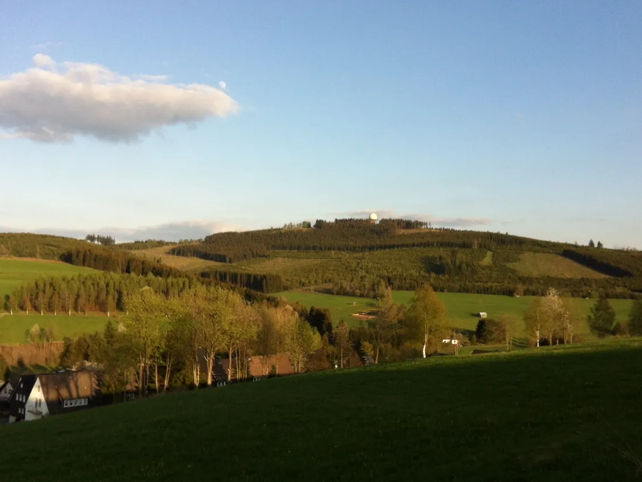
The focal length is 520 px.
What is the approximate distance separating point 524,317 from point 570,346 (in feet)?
102

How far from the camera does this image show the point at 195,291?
233 feet

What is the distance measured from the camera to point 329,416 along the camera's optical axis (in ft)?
68.4

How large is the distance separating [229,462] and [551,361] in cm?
2293

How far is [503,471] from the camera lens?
10722 millimetres

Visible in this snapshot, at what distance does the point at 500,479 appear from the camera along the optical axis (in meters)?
10.1

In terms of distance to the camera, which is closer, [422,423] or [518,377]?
[422,423]

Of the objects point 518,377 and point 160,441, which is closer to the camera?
point 160,441

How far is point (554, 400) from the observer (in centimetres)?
1969

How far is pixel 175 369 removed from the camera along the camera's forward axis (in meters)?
67.0

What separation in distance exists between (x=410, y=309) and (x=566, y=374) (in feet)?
139

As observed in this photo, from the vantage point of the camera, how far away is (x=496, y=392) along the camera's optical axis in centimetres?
2316

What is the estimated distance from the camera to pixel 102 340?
76.8 m

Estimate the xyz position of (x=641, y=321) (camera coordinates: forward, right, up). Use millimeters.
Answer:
(74045, 45033, -11399)

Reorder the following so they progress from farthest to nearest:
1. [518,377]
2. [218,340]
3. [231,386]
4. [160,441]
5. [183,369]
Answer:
[183,369], [218,340], [231,386], [518,377], [160,441]

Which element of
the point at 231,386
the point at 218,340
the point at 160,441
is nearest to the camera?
the point at 160,441

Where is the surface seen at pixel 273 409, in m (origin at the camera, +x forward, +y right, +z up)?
(24.34, -2.24, -7.87)

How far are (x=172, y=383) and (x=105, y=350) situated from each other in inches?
413

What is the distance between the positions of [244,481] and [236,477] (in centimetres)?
50

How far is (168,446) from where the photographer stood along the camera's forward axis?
17966 millimetres

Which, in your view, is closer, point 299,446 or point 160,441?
point 299,446

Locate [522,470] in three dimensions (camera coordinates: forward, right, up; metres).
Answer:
(10.57, 4.04, -4.62)

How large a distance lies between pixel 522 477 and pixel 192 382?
193 feet
